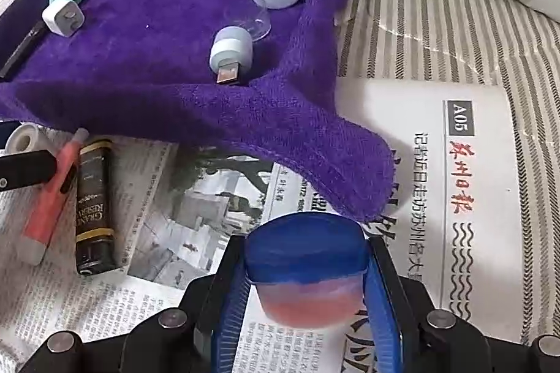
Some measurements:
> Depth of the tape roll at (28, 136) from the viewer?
~18.1cm
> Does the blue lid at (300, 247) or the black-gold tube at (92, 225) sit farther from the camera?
The black-gold tube
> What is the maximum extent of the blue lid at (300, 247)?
~3.7cm
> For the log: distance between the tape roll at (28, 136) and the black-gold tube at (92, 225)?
~7.7cm
